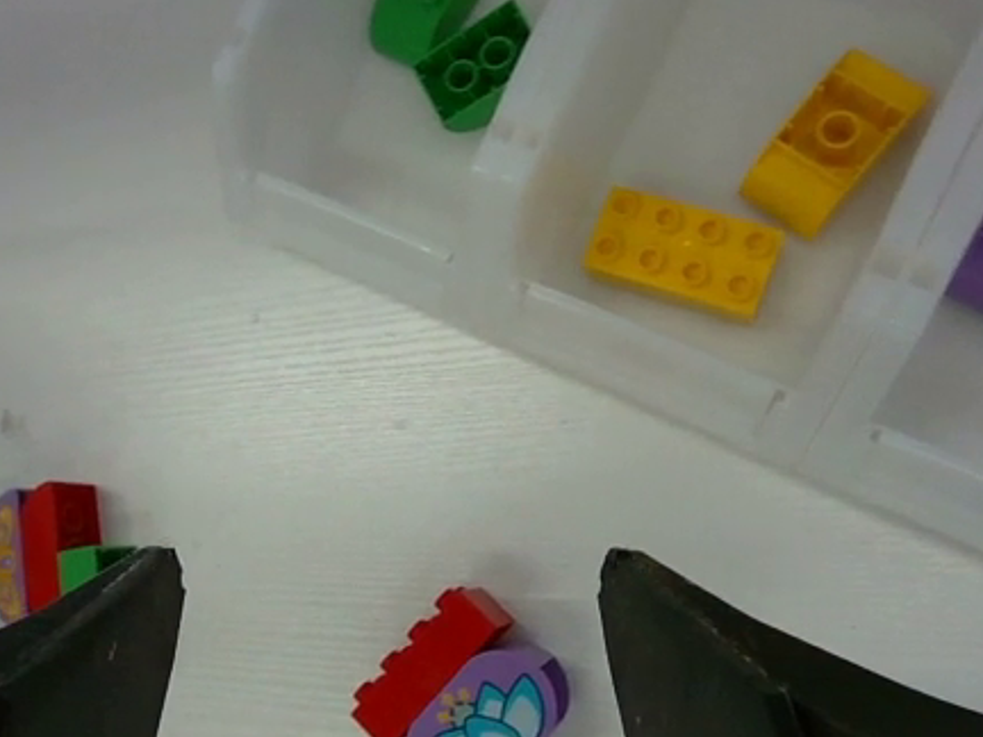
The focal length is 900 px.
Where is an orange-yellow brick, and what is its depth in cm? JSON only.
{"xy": [704, 258], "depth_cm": 31.5}
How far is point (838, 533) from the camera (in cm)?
31.0
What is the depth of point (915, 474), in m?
0.271
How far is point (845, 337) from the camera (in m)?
0.252
